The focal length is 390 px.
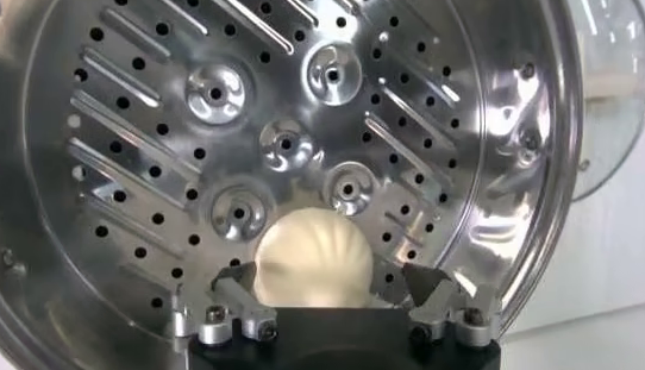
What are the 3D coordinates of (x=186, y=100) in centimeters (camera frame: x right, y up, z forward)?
(-7.8, 4.8, 21.9)

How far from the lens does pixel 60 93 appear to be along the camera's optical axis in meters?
0.195

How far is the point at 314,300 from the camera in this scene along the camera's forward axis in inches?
9.30

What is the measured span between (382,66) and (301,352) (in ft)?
0.589

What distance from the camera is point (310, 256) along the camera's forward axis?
0.791 feet

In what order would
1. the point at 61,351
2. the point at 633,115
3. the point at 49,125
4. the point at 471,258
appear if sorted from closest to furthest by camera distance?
the point at 61,351, the point at 49,125, the point at 471,258, the point at 633,115

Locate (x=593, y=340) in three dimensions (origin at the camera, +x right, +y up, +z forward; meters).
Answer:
(0.340, -0.196, 0.498)

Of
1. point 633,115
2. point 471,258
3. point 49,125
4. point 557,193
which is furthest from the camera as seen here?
point 633,115

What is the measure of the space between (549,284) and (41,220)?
563 mm

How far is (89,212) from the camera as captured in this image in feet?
0.695

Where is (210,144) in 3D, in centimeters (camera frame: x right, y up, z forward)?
(-6.6, 2.4, 22.8)

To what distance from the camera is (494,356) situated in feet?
0.472

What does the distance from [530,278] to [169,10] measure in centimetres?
24.8

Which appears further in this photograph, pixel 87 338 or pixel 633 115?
pixel 633 115

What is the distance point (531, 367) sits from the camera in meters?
0.455

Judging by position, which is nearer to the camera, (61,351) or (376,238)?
(61,351)

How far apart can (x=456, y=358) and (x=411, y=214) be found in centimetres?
13.7

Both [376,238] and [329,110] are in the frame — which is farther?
[376,238]

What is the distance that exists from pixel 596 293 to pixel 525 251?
1.427 feet

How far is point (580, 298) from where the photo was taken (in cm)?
54.2

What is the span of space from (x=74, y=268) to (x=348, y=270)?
15.2 centimetres

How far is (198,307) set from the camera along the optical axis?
0.151 m

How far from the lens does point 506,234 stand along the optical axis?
237mm
